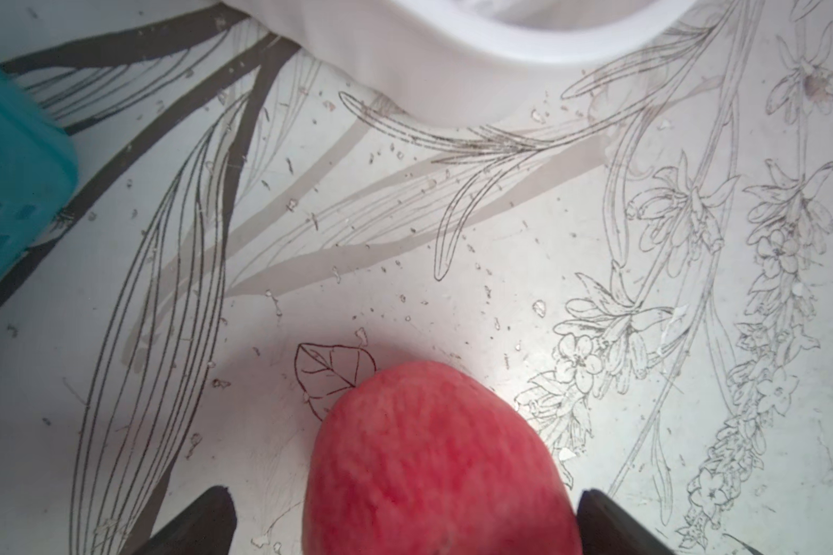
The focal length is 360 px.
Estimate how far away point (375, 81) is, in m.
0.117
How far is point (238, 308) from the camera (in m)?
0.128
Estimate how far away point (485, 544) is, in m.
0.071
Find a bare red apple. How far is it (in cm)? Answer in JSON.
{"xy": [439, 491], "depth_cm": 7.3}
